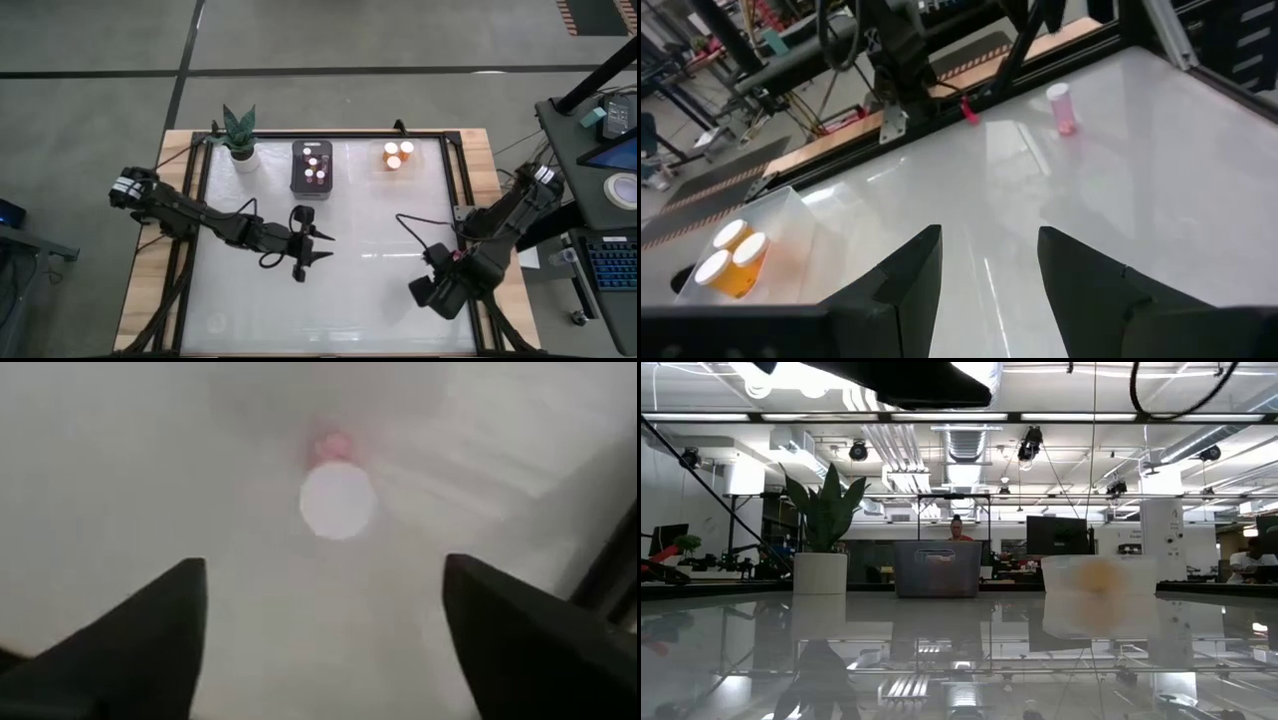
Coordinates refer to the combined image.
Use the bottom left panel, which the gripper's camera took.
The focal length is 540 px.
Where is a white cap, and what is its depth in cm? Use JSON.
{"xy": [337, 497], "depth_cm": 18.9}
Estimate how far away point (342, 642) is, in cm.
28.2
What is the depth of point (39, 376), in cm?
24.6
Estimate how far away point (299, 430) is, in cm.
24.4
